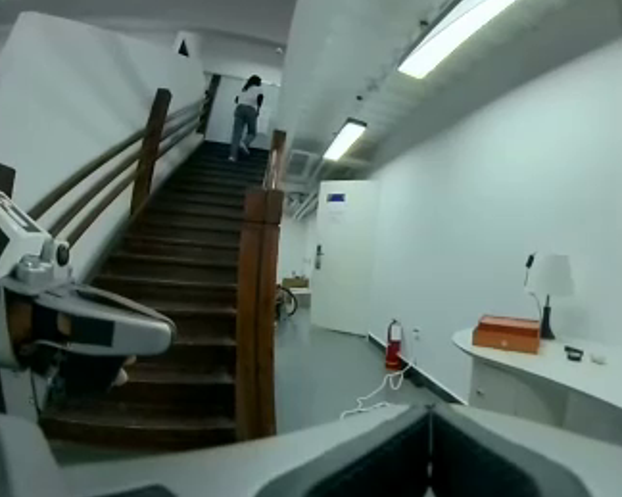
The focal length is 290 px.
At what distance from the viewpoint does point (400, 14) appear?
5.131 ft

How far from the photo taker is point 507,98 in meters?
1.434

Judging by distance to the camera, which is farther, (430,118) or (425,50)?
(430,118)

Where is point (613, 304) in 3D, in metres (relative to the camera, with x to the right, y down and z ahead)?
(1.137, 0.222, 0.692)

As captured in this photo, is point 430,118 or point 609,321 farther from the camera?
point 430,118

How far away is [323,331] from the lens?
12.598ft

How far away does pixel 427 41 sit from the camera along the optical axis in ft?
4.301

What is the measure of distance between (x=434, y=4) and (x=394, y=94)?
1189 millimetres

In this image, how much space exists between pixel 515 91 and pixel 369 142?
261.2 cm

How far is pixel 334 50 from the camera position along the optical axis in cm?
212.0

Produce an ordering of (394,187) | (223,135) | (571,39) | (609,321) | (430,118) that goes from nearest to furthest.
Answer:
(609,321) < (571,39) < (430,118) < (394,187) < (223,135)

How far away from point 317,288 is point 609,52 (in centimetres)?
382.5

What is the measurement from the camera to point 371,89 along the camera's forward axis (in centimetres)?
256.5

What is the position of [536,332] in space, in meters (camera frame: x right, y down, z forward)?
(0.777, 0.314, 0.787)

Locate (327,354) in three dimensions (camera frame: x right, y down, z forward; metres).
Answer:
(0.127, 1.094, 2.994)

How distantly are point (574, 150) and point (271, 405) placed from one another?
6.238ft

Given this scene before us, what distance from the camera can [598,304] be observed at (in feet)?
2.501

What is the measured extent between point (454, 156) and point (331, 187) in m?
2.207

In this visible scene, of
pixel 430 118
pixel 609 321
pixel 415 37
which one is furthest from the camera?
pixel 430 118

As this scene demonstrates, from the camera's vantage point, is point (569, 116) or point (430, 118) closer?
point (569, 116)

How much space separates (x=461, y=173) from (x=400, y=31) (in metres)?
1.129

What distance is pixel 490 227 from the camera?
1518 millimetres

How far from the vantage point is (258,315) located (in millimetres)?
1312
